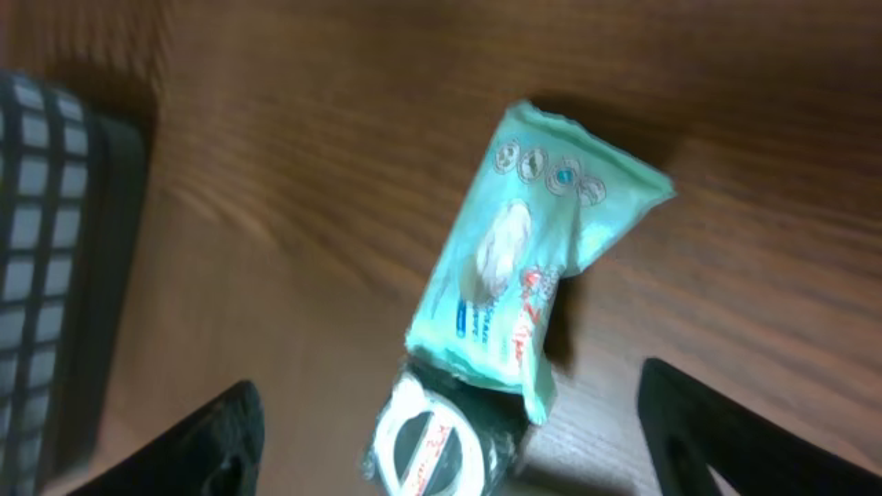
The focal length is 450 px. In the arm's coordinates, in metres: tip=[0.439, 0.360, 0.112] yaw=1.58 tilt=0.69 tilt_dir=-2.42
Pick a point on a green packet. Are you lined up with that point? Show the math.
Green packet: at (561, 193)
Going straight down, the gripper lands at: (541, 355)
Offset right in the picture ≈ 0.010 m
Offset up in the picture ≈ 0.059 m
Picture right, in the arm's axes = (cos(yaw), sin(yaw)) = (cos(1.58), sin(1.58)) = (-0.009, 1.000)
Picture up, in the arm's axes = (-sin(yaw), cos(yaw)) = (-1.000, -0.009)
Move = offset right × picture right + offset up × picture up = 0.010 × (-0.009, 1.000) + 0.059 × (-1.000, -0.009) = (-0.059, 0.009) m
Target = tip + move = (0.439, 0.360) + (-0.059, 0.009) = (0.380, 0.369) m
Distance to move = √((-0.059)² + 0.009²) = 0.060 m
Lined up (within 0.02 m)? 0.060 ≥ 0.02, so no
